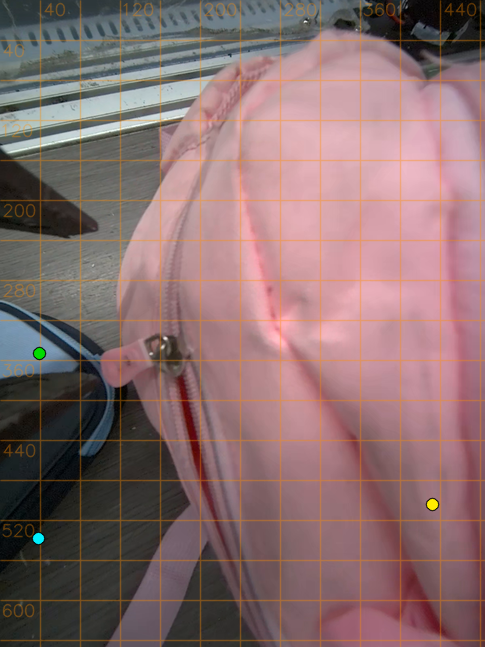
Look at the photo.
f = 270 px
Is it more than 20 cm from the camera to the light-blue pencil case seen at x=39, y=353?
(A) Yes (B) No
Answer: (B) No
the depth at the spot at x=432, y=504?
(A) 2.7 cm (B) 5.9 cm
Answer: (B) 5.9 cm
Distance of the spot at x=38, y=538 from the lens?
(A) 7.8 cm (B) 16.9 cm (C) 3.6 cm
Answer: (B) 16.9 cm
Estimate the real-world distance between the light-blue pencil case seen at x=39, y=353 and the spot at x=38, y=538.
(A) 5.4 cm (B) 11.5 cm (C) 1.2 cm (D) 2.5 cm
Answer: (B) 11.5 cm
